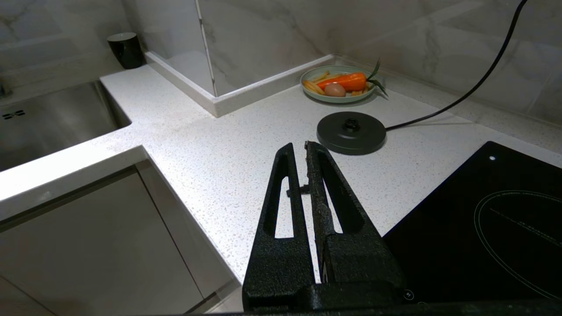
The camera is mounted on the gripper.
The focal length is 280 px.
1. Width across the small black cup, please. Don't use digits.
Nine centimetres.
2. What depth does the camera see the small black cup at? Don't use digits.
Ninety centimetres.
3. please estimate depth for the small green plate
Don't use digits.
Eighty centimetres.
